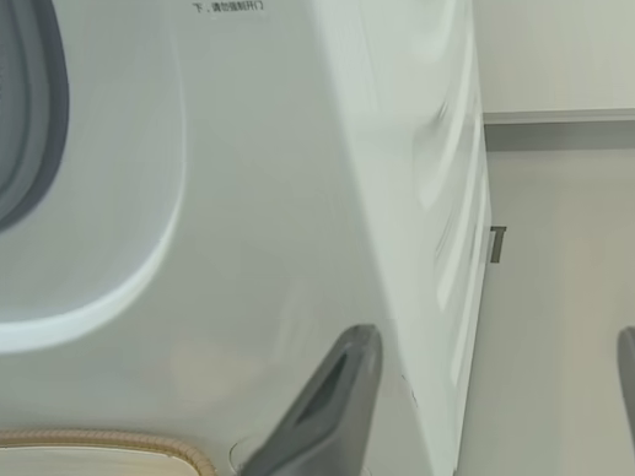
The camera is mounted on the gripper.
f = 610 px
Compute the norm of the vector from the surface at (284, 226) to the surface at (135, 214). I get 3.4 inches.
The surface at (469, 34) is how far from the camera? About 22.4 inches from the camera.
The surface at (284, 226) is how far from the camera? Depth: 11.8 inches.
